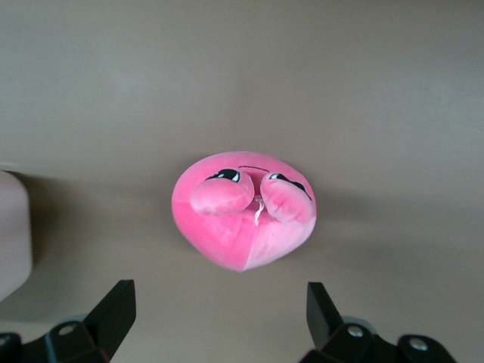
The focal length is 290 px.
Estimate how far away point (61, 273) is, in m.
0.480
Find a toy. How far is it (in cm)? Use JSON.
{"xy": [225, 223], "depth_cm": 30.5}
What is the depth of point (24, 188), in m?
0.443
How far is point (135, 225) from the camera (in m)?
0.460
